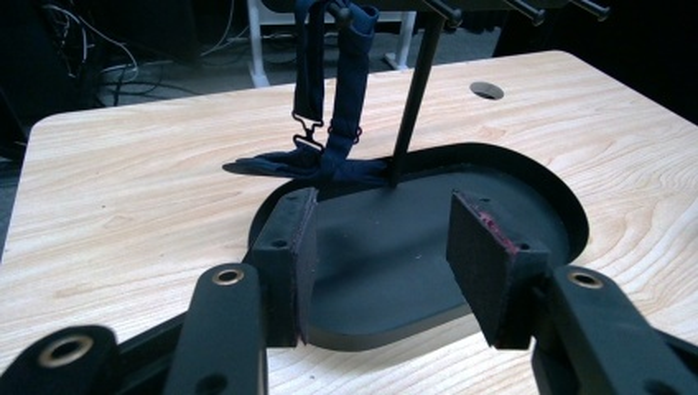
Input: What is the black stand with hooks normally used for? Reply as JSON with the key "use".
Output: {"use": "hanging small items"}
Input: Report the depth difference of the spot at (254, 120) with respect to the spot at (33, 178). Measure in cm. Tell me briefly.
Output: 9.1cm, approximately.
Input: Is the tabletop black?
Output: No, it's light wood.
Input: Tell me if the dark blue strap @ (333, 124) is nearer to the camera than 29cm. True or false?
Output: true
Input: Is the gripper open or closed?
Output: The gripper is open.
